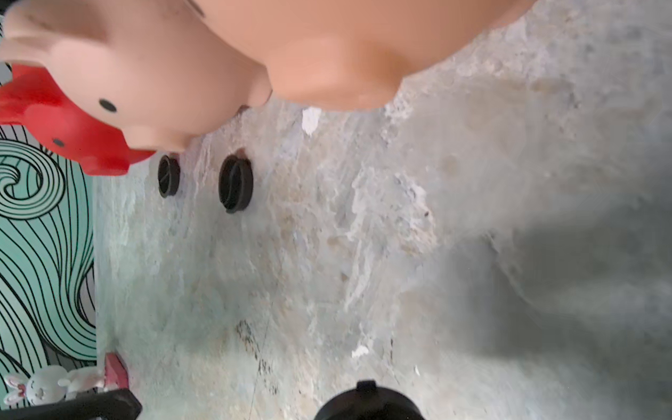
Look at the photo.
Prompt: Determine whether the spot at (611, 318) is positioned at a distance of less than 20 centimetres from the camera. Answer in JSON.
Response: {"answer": true}

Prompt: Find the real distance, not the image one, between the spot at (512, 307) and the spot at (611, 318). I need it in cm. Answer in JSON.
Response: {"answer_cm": 2.7}

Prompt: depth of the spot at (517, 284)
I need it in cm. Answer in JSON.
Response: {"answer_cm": 11.2}

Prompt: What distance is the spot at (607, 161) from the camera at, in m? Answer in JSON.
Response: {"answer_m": 0.097}

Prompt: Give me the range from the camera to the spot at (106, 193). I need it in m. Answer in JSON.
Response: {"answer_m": 0.527}

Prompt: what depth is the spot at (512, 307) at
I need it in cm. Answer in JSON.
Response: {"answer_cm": 11.3}

